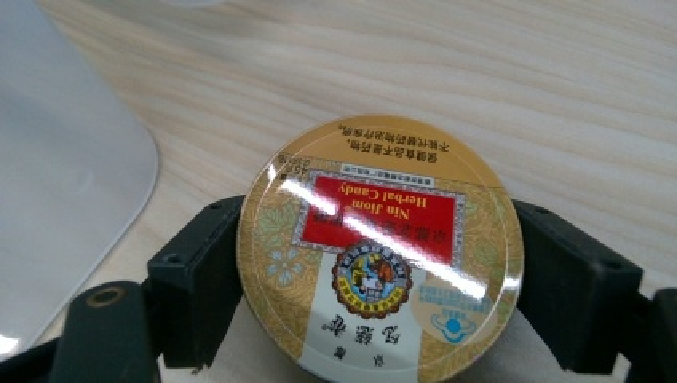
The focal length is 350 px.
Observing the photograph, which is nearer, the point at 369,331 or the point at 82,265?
the point at 369,331

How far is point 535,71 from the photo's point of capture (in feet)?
0.449

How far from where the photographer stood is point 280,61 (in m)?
0.141

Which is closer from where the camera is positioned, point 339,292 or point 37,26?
point 339,292

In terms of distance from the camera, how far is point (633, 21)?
147 mm

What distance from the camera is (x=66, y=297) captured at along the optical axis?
0.103m

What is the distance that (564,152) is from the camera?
121mm

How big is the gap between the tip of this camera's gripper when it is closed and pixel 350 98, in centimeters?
4.7

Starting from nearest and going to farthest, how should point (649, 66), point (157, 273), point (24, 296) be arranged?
point (157, 273)
point (24, 296)
point (649, 66)

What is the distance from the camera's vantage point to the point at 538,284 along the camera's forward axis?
0.244ft

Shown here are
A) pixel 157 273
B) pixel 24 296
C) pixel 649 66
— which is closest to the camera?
pixel 157 273

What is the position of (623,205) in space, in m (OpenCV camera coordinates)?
(0.093, 0.004, 0.113)

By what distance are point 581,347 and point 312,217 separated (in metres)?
0.057

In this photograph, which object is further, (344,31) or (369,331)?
(344,31)

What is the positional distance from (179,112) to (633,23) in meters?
0.190

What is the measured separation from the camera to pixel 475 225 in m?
0.084

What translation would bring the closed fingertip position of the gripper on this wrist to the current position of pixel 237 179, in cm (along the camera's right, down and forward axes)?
(-4.3, -1.1, 0.6)

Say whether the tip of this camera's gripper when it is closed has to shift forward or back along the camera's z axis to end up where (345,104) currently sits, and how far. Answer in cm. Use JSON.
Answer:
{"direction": "forward", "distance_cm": 1.9}

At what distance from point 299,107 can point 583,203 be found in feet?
0.339

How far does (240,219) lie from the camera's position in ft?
0.249

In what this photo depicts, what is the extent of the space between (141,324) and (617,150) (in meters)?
0.149

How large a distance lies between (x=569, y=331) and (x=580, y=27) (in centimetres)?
13.8

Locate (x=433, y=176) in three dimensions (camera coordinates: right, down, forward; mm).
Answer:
(22, -3, 79)

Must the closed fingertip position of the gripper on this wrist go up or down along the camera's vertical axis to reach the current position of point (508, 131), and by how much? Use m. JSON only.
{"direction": "up", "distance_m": 0.028}

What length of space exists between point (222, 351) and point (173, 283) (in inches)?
1.78

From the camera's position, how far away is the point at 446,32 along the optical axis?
146mm

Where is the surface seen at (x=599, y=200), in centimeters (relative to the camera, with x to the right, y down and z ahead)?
(8.6, 0.3, 11.3)
